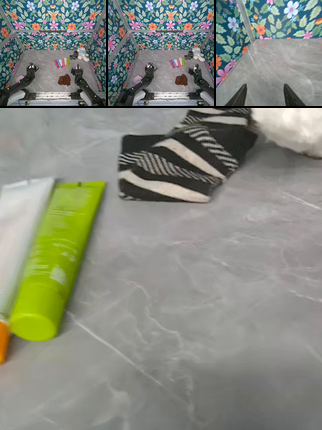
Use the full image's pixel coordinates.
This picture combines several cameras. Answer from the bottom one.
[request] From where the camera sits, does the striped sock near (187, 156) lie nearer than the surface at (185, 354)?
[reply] no
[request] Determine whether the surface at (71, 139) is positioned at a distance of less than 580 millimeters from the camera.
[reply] yes
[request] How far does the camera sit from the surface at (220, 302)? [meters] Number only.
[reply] 0.25
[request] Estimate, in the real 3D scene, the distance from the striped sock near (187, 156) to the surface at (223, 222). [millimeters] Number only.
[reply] 68
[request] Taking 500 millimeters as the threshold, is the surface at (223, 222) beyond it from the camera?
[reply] no
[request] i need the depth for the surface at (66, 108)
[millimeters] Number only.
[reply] 443
